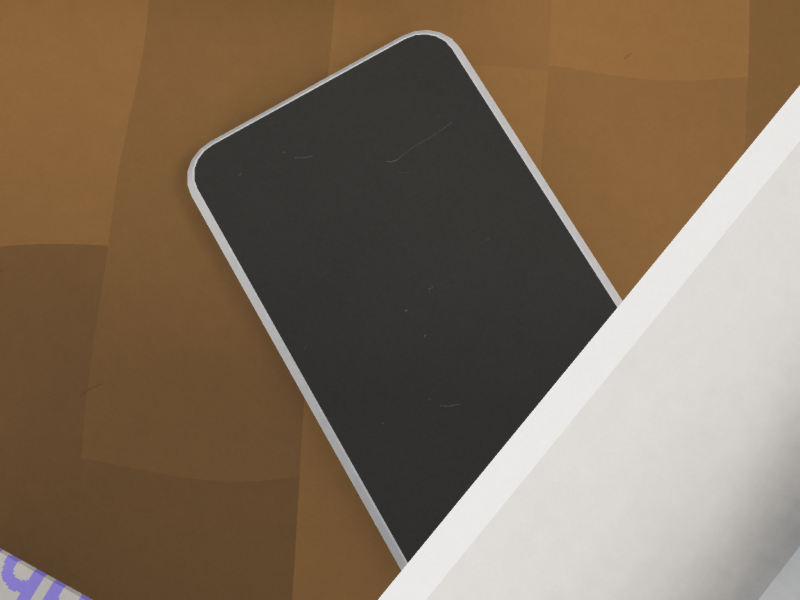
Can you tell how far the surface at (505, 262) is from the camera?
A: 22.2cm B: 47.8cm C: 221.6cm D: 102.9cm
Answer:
B: 47.8cm
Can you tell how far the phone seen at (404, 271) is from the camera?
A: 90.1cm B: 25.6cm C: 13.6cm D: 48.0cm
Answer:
D: 48.0cm
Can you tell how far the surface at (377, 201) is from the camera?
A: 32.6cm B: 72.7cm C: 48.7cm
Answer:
C: 48.7cm
